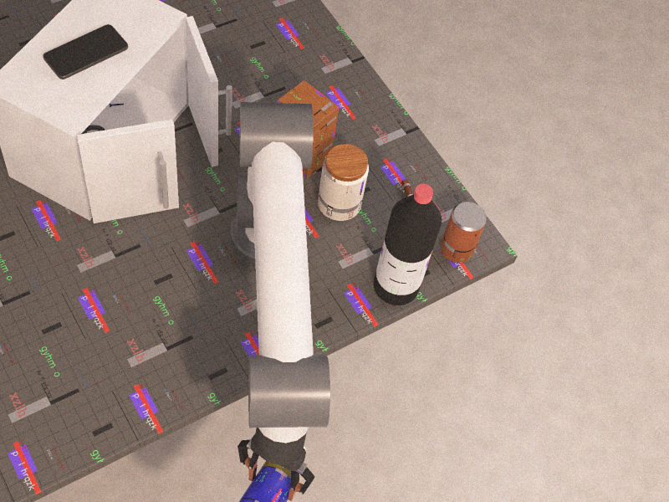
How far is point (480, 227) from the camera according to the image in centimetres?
188.6

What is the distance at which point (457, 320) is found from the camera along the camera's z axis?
2.740m

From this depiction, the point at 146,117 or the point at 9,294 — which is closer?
the point at 9,294

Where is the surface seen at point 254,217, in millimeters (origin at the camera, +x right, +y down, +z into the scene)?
(-121, -50, 1541)

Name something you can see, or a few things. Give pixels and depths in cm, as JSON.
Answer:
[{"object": "bottle", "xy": [407, 247], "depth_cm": 174.8}, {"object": "phone", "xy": [85, 51], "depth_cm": 182.5}]

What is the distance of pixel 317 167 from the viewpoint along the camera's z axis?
6.754 ft

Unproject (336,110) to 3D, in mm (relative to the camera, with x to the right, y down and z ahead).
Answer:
(4, -269, 1946)

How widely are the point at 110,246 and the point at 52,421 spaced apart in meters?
0.359

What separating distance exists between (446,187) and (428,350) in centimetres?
72.3

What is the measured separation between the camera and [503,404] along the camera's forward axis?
8.607 feet

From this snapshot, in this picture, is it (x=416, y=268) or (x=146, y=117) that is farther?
(x=146, y=117)

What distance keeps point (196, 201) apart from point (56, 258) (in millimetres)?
288

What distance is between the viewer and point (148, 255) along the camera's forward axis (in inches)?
75.77

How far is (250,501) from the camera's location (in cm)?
156.6

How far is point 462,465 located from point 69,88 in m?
1.349

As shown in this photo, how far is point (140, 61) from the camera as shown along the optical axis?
183.6 centimetres

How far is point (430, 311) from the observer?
274.7 cm
